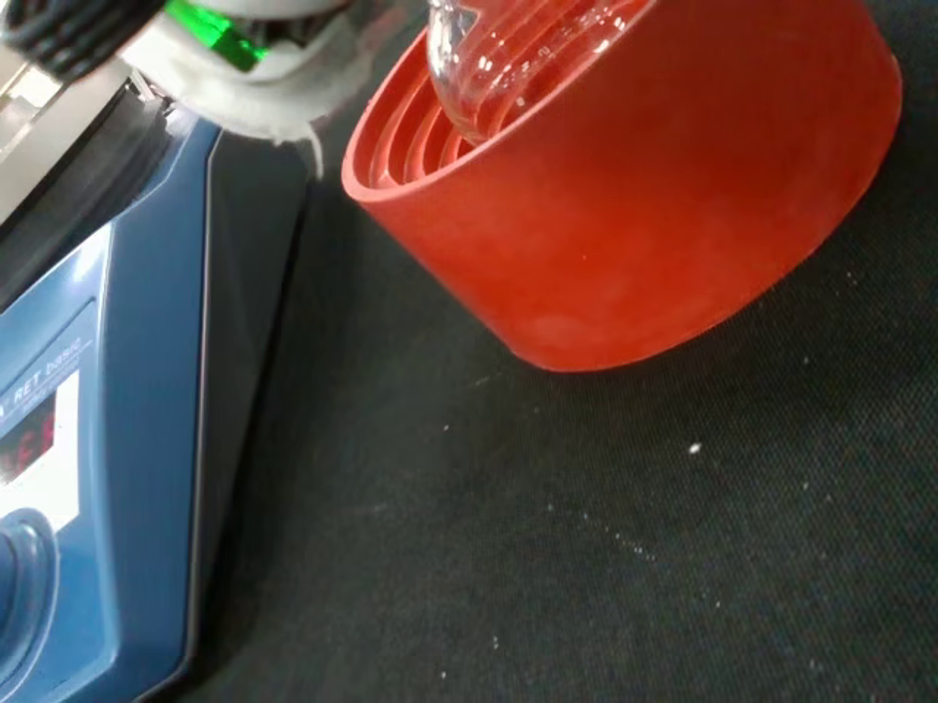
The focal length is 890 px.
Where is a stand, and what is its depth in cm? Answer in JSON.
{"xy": [660, 192], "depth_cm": 13.6}
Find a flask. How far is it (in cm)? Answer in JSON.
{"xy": [506, 50], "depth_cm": 16.0}
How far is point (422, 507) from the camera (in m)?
0.18
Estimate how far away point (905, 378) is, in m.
0.12
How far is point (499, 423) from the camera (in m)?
0.18
